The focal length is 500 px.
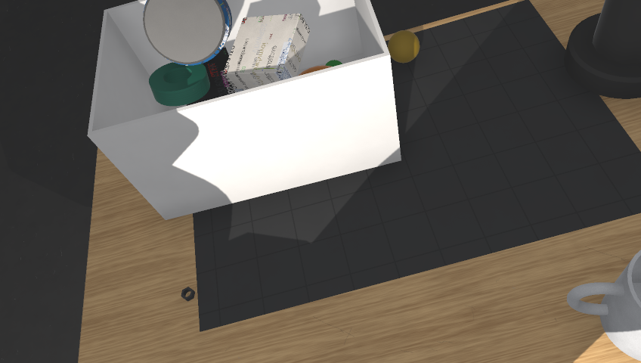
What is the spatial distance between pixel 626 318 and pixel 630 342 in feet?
0.10

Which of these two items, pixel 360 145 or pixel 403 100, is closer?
pixel 360 145

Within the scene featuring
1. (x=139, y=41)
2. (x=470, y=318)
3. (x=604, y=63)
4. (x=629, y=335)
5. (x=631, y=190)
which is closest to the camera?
(x=629, y=335)

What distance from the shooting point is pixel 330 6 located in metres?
0.65

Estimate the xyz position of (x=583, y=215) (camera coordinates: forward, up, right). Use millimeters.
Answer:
(525, -36, 273)

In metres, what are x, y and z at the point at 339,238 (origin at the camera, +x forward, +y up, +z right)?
(0.565, -0.064, 0.021)

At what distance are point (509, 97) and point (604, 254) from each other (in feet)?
0.73

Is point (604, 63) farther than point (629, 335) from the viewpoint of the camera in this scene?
Yes

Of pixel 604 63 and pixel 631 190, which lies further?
pixel 604 63

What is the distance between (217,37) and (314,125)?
5.17 inches

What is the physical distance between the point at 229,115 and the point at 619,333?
405mm

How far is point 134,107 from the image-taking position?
1.990 ft

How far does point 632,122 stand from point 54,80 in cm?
186.0

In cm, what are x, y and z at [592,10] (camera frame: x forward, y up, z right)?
(68.0, 23.1, 36.7)

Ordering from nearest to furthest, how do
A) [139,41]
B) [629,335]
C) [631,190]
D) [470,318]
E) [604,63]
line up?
1. [629,335]
2. [470,318]
3. [631,190]
4. [604,63]
5. [139,41]

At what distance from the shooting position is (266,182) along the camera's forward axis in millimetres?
598

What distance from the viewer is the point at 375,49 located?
1.776ft

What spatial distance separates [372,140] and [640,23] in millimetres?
306

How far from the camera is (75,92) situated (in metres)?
1.78

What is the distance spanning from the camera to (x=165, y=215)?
61.8 cm

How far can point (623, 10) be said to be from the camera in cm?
53.2

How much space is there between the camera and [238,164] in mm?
561

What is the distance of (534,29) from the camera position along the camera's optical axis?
2.234ft
